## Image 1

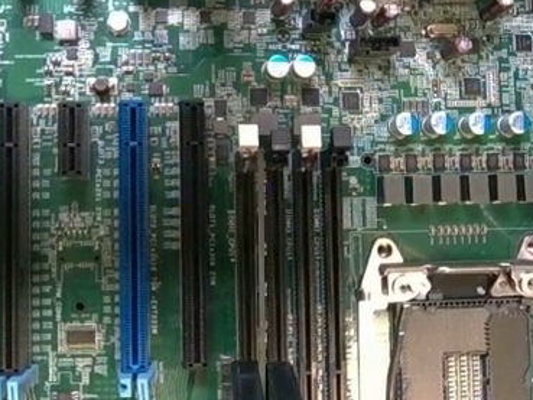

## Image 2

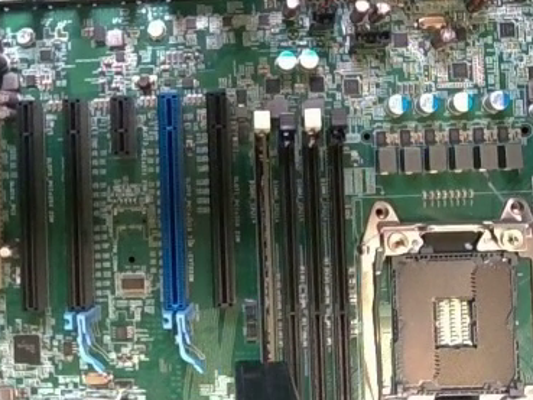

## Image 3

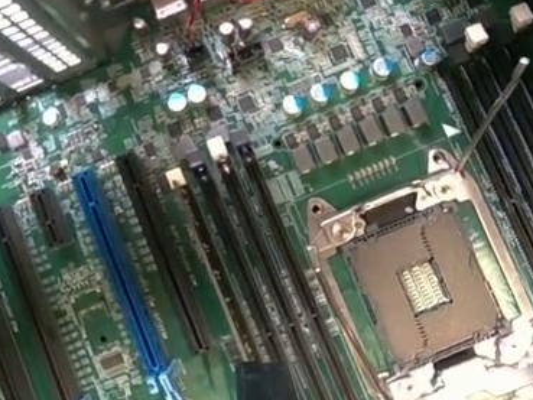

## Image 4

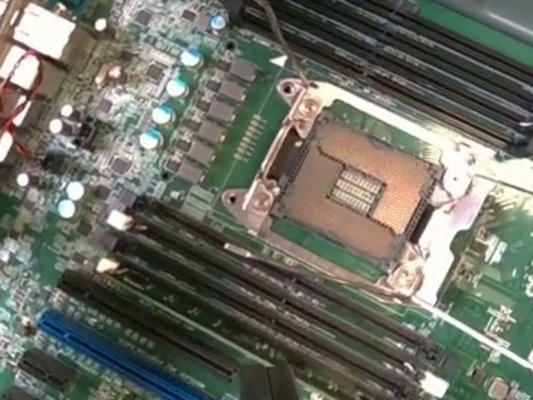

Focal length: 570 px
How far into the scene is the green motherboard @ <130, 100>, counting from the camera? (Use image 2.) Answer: ~238 mm
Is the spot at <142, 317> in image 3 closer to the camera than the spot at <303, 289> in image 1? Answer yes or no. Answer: no
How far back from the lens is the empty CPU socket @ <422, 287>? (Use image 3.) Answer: ~249 mm
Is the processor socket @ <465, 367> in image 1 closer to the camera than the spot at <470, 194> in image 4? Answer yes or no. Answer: yes
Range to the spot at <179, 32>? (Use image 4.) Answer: ~259 mm
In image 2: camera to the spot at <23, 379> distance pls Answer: ~245 mm
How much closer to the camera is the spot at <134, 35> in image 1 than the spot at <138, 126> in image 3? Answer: 52 mm
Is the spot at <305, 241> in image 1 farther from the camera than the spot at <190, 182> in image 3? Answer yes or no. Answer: no
